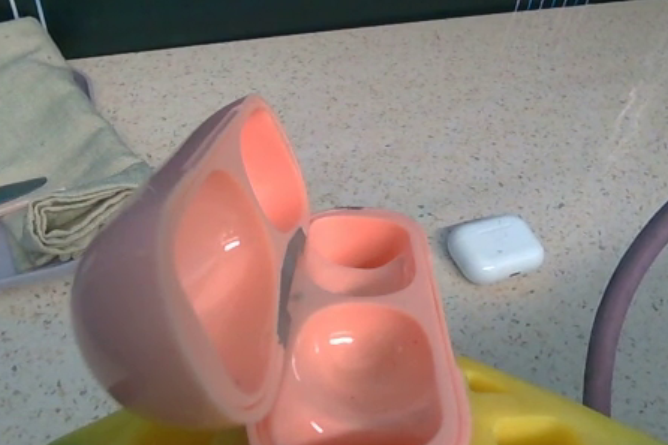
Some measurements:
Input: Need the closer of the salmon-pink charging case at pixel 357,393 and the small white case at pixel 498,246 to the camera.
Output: The salmon-pink charging case
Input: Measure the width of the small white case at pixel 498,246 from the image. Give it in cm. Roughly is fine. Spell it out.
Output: Six centimetres
